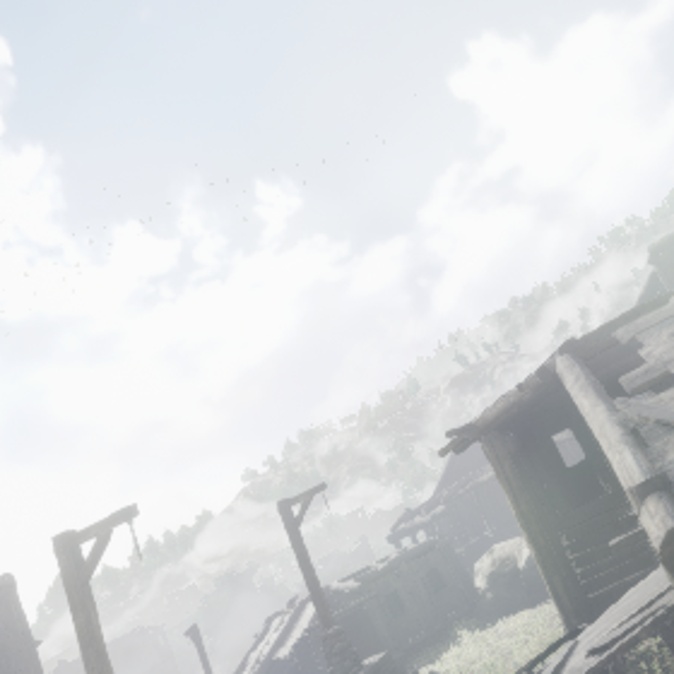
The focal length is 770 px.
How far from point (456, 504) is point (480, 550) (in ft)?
9.02

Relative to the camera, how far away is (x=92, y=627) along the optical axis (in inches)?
532

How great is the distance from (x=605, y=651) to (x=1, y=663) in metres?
20.7

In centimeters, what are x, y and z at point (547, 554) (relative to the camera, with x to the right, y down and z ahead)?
(402, 392, 1534)

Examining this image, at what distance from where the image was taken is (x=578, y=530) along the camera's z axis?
19.5 meters

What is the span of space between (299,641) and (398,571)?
4890 mm

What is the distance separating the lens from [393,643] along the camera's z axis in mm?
32785

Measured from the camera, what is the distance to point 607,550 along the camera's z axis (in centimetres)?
1927

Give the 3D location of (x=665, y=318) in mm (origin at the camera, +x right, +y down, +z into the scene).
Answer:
(6235, -458, 14494)

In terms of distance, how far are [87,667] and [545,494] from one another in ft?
36.7

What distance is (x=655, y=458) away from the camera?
11097 mm

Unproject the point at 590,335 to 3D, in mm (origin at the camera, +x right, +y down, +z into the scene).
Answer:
(5079, -156, 15356)

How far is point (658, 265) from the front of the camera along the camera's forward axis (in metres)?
25.8

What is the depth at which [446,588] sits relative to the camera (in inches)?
1400

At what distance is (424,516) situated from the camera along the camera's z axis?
46340mm

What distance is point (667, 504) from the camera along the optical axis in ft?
32.5
